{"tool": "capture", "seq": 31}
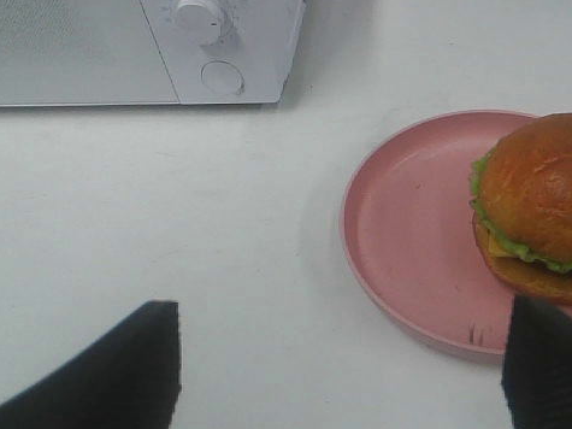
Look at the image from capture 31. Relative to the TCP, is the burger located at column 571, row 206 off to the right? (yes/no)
yes
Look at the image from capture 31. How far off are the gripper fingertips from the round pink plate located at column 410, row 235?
32.6 cm
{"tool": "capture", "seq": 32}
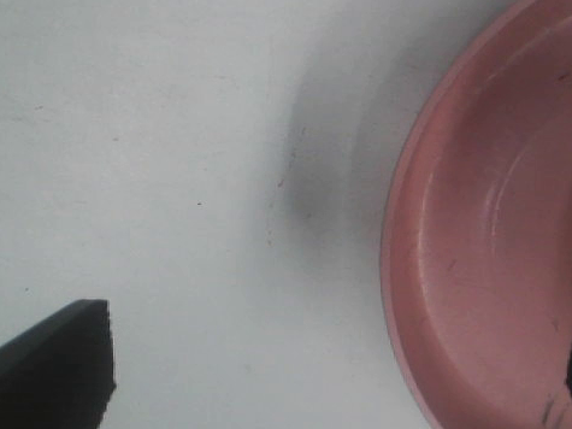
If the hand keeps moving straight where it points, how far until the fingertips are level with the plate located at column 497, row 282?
9.8 cm
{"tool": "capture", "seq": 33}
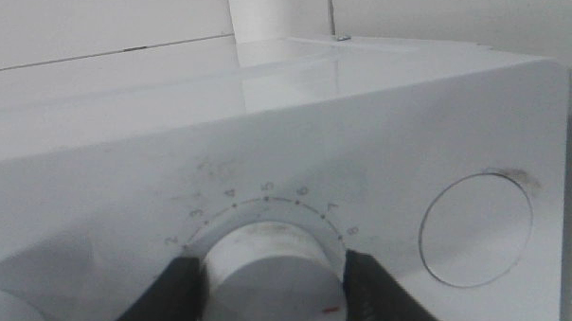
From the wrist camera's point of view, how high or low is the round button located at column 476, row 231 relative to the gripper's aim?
up 0.7 cm
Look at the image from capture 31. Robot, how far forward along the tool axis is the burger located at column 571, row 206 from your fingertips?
20.5 cm
